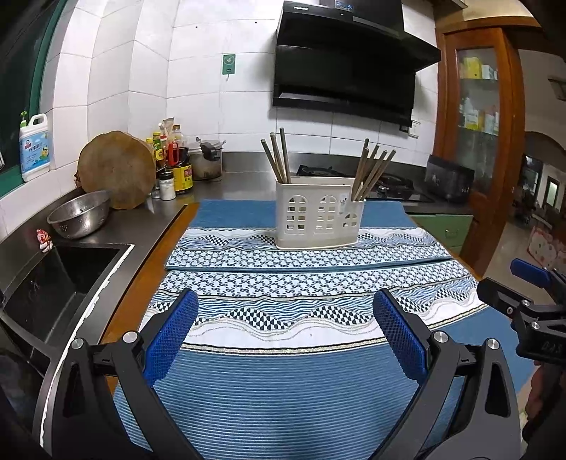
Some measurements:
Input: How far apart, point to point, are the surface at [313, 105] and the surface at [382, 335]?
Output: Roughly 1.149 m
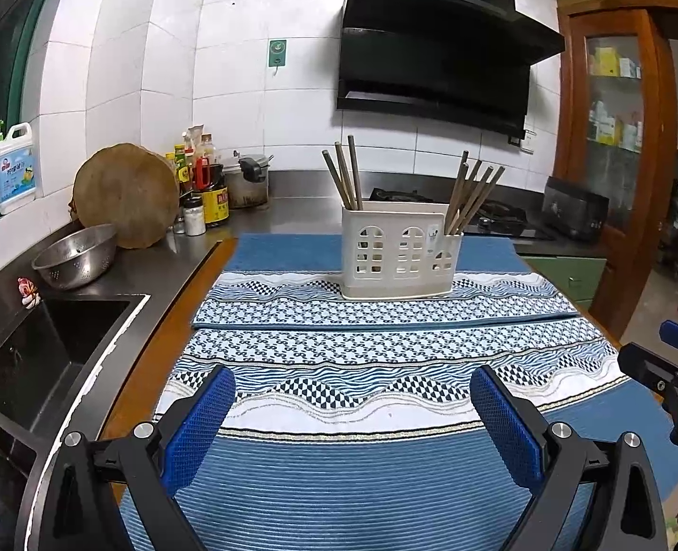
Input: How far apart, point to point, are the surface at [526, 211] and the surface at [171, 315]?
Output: Roughly 1.573 m
